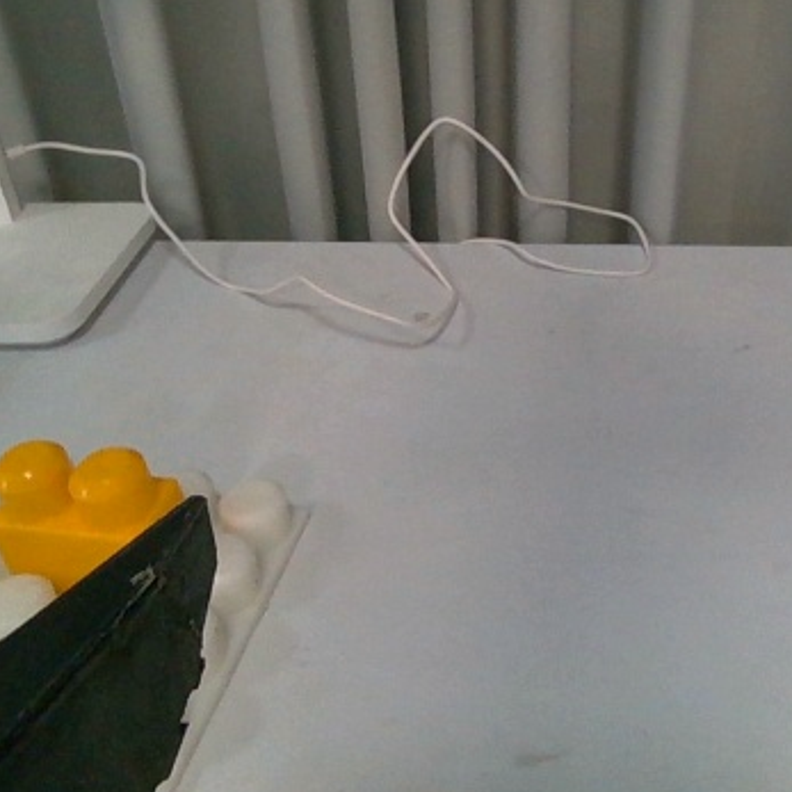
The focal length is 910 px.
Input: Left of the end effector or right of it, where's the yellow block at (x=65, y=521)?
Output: left
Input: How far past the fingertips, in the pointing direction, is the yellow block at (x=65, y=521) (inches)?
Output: 6.0 in
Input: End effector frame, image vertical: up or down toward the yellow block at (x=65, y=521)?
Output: down
